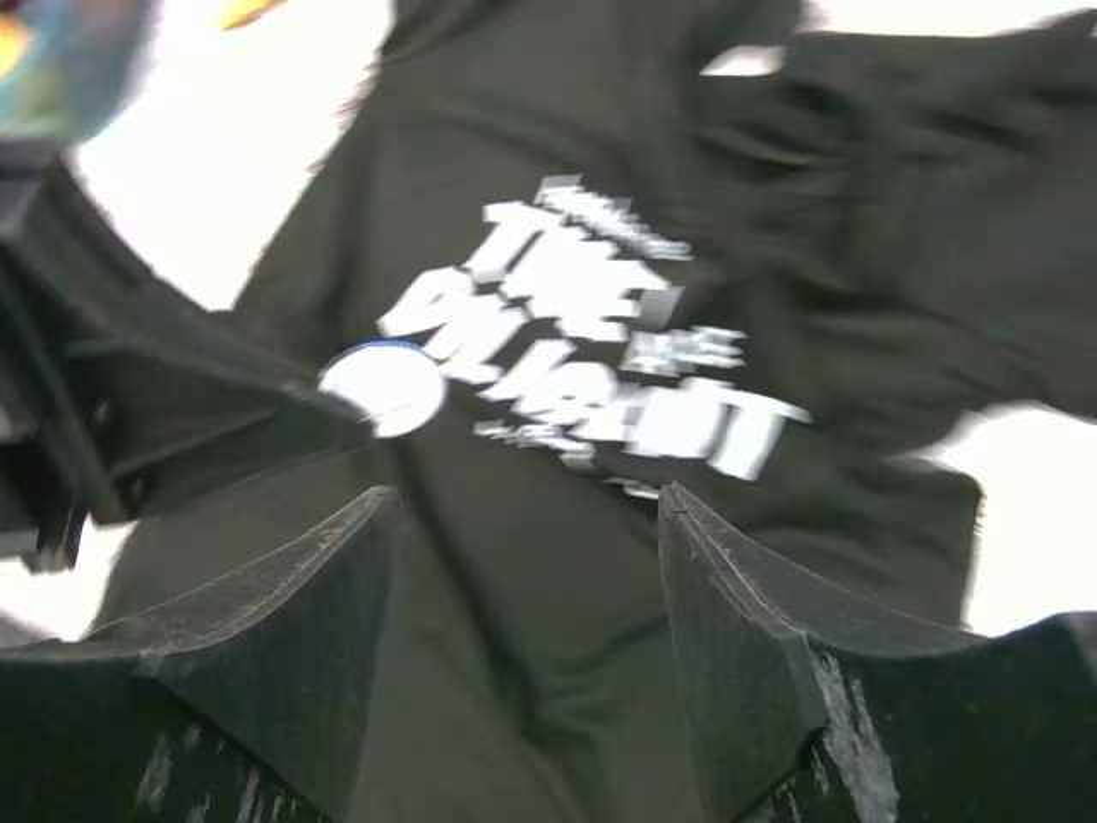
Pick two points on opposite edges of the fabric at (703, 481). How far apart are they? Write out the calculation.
Real span ≈ 43.0 cm
Edges: (269, 249), (956, 617)
Span in pixels = √((956 - 269)² + (617 - 249)²) = 779 px
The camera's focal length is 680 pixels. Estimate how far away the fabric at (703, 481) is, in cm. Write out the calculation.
Distance = focal length × real span / span in pixels = 680 × 43.0 / 779 = 37.5 cm
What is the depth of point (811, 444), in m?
0.279
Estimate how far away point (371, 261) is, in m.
0.404
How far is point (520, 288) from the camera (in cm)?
36.6
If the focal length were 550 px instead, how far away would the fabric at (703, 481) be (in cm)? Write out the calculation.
Distance = focal length × real span / span in pixels = 550 × 43.0 / 779 = 30.4 cm
